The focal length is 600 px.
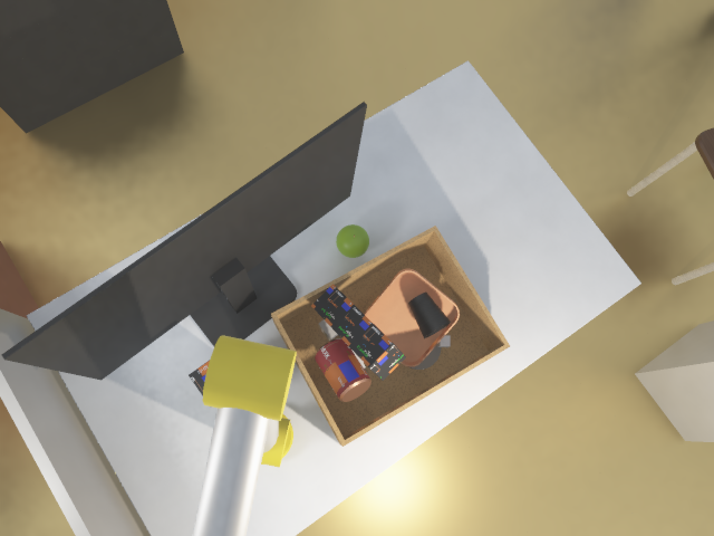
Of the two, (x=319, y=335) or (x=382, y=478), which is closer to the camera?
(x=319, y=335)

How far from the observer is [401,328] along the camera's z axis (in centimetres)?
131.6

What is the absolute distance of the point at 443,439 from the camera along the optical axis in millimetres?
2070

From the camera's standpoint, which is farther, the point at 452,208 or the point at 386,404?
the point at 452,208

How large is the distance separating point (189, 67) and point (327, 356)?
1.615m

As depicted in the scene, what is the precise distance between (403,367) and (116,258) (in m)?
1.280

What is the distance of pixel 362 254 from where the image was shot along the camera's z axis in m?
1.351

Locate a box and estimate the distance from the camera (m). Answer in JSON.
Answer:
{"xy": [358, 332], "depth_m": 1.151}

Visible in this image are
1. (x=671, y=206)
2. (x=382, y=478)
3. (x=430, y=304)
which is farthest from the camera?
(x=671, y=206)

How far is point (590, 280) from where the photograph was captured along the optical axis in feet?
4.666

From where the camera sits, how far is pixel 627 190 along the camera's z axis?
236.6 centimetres

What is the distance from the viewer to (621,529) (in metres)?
2.042

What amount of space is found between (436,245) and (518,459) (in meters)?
1.101

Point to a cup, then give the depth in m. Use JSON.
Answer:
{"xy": [427, 315], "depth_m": 1.241}

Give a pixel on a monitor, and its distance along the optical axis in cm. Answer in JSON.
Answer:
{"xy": [204, 262], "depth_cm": 99.3}

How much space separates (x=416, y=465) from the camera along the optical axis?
2042mm

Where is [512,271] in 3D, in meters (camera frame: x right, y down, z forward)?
(0.367, 0.009, 1.413)

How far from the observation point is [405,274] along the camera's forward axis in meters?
1.295

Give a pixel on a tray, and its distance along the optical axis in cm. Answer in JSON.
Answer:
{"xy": [403, 318], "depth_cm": 131.2}

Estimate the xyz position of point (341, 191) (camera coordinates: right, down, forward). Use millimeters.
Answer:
(-30, -153, 1200)

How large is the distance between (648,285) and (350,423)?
4.961ft
